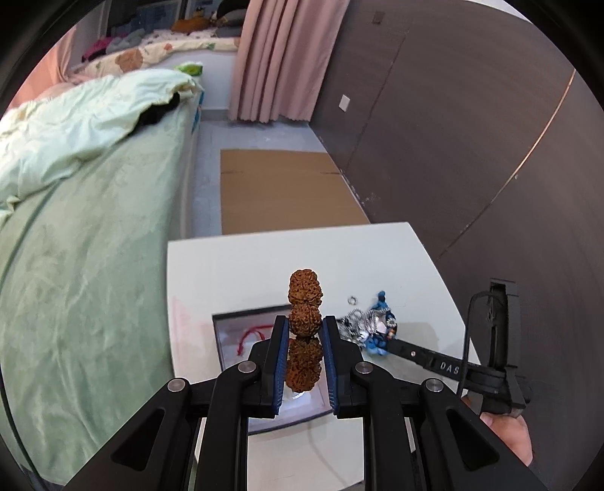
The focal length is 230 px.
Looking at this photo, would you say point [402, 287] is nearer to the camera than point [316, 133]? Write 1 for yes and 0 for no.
1
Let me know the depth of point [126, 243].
27.0 centimetres
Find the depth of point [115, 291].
22.9 centimetres
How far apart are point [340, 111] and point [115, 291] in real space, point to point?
141.1 centimetres
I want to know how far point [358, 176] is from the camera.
113.2 centimetres
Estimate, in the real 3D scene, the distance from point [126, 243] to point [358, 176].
110.6 centimetres
